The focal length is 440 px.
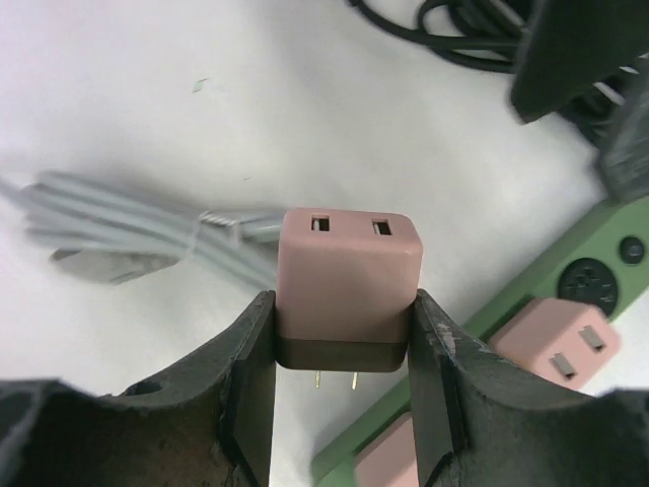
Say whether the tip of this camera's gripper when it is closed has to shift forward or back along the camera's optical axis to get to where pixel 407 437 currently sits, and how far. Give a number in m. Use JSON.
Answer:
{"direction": "forward", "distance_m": 0.043}

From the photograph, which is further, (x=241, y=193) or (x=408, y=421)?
(x=241, y=193)

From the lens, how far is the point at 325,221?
0.13 m

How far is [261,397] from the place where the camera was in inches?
4.19

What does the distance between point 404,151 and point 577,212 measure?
11.6cm

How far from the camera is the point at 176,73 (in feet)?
0.83

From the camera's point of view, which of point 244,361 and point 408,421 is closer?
point 244,361

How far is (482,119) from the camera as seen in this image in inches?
10.30

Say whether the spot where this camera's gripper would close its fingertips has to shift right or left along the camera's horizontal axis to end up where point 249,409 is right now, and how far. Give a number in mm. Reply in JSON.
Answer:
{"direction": "left", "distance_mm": 23}

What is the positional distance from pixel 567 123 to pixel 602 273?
0.10 meters

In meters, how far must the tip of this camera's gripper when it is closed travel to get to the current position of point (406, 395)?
0.11

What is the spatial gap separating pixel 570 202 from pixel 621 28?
0.511ft

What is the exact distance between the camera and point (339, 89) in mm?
257

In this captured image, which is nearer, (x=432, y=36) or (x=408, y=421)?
(x=408, y=421)

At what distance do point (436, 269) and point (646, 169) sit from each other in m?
0.18

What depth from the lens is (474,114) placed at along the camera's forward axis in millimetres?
261

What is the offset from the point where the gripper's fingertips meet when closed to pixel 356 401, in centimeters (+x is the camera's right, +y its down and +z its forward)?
(1.1, 7.1, 10.0)

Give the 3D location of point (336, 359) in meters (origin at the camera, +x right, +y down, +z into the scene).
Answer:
(0.004, 0.034, 0.129)

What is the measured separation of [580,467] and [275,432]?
0.23 m

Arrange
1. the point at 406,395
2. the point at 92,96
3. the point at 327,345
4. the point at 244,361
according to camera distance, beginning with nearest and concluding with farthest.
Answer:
1. the point at 244,361
2. the point at 327,345
3. the point at 406,395
4. the point at 92,96

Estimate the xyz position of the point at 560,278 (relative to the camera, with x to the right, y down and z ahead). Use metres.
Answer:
(0.128, 0.019, 0.229)

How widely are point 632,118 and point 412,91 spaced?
198 mm

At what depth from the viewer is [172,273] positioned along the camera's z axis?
247mm

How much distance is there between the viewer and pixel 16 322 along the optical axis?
0.790 ft

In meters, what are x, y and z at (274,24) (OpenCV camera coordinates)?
(-0.029, -0.127, 0.257)

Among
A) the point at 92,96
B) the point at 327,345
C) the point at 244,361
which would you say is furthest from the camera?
the point at 92,96

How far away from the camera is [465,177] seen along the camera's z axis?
259 millimetres
